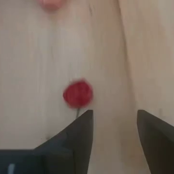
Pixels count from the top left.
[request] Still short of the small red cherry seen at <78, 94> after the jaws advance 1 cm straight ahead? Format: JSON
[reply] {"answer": true}
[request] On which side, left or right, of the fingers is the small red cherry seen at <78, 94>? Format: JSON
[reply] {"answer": "left"}
